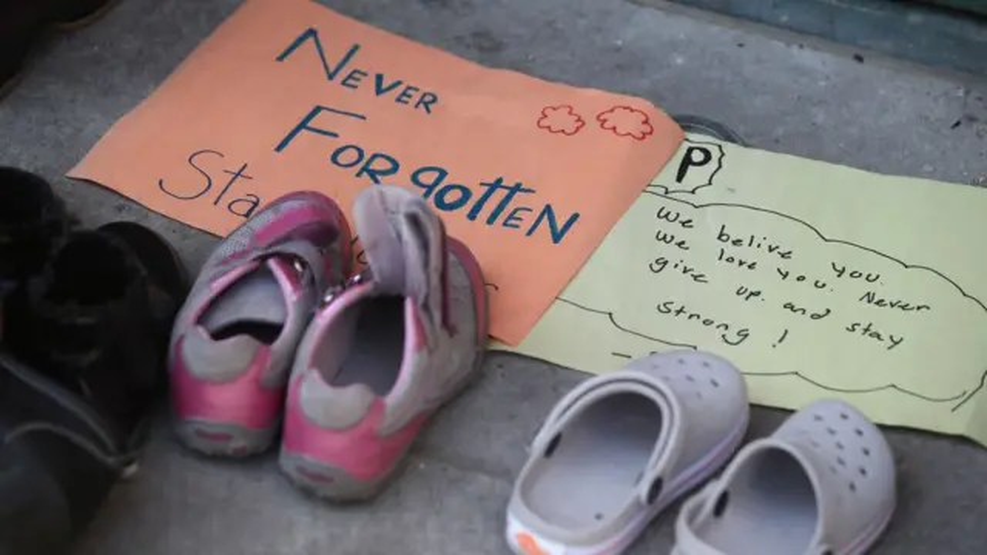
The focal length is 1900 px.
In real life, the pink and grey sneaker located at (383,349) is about 6.5 inches long.
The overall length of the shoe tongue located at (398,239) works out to 2.7 inches.
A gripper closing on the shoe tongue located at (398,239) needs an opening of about 1.7 inches.
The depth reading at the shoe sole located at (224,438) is 40.6 inches.
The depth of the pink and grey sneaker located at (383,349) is 42.5 inches.
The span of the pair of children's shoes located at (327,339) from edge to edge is 6.1 inches.
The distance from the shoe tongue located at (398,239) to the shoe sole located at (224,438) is 5.7 inches.
